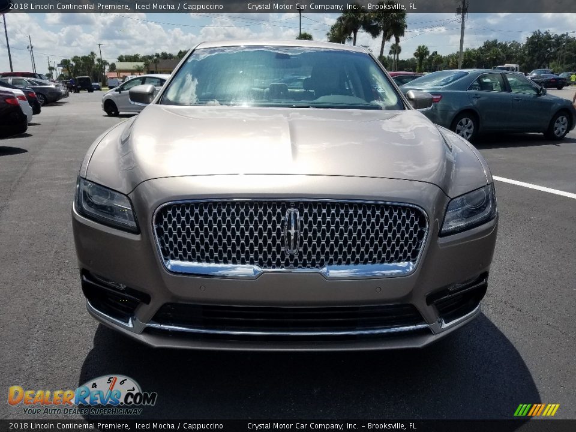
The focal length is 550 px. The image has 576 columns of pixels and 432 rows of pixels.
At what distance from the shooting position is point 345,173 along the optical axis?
7.75 feet

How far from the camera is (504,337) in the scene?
3129 millimetres

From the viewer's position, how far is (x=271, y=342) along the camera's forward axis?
2309 mm

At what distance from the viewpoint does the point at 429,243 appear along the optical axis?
2.34m

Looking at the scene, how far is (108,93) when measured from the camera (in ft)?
64.8

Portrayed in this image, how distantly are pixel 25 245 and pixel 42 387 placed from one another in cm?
241

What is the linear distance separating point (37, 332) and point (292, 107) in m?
2.01

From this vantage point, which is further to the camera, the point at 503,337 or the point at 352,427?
the point at 503,337

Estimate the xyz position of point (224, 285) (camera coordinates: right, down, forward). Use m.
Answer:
(-0.25, 0.28, 2.22)

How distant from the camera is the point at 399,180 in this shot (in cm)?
238

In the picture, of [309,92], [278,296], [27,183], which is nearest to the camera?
[278,296]

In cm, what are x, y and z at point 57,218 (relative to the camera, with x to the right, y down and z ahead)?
(-229, 3, 550)

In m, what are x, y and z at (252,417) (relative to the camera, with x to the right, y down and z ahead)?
(-0.15, 0.86, 2.38)

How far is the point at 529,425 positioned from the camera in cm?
236

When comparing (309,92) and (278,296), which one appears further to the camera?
(309,92)

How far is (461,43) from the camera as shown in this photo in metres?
45.2

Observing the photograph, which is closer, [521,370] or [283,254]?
[283,254]

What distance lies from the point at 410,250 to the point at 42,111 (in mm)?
25253

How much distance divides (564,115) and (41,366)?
12.6 meters

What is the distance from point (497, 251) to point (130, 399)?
3.31m

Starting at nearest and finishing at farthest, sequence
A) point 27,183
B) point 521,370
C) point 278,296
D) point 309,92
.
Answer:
point 278,296
point 521,370
point 309,92
point 27,183

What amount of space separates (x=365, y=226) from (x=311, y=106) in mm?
1523

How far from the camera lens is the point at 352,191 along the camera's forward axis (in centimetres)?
228
